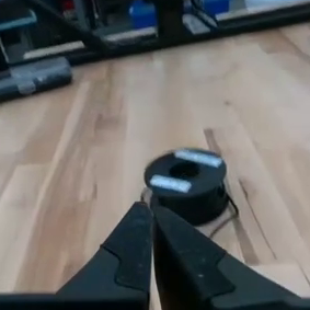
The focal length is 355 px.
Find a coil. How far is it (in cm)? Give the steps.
Pixel: (186, 187)
Opposite edges: (151, 196), (223, 178)
Size in the image = √((223 - 151)² + (196 - 178)²) = 74 px
True size ≈ 5.7 cm
Depth = focal length · true size / size in the image = 355 · 5.7 / 74 = 27.3 cm
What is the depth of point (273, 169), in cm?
32.2
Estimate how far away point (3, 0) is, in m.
2.281
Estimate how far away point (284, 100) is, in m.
0.423
